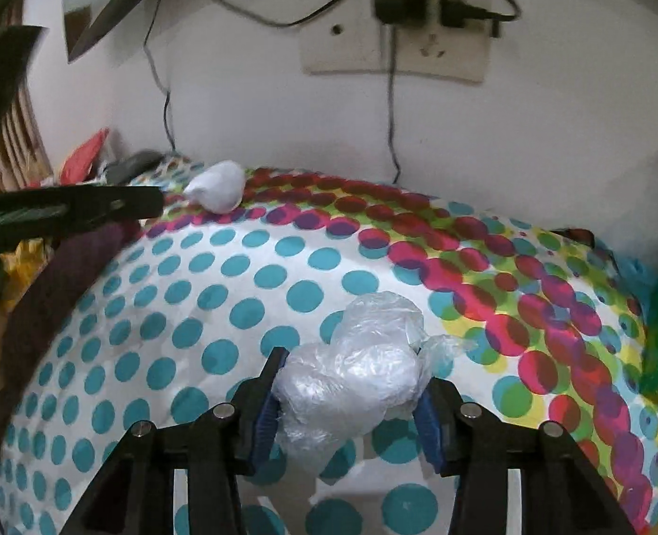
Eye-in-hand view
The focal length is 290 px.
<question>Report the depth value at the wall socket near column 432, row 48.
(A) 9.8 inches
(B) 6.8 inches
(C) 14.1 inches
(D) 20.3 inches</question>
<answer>B</answer>
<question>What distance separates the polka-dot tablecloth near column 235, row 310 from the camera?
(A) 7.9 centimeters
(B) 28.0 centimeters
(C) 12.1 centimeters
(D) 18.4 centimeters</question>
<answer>D</answer>
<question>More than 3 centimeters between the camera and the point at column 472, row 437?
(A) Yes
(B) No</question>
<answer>A</answer>
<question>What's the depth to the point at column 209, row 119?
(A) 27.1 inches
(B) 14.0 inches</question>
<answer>B</answer>
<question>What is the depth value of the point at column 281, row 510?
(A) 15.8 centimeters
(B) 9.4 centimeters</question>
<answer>B</answer>
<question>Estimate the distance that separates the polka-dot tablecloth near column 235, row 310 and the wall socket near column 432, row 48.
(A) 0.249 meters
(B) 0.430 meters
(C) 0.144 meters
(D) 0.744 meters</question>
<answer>A</answer>
